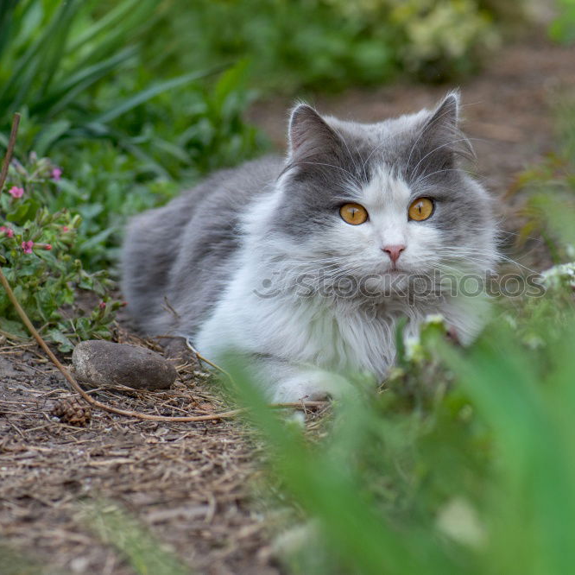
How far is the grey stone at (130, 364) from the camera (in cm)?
275.6
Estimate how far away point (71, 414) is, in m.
2.463
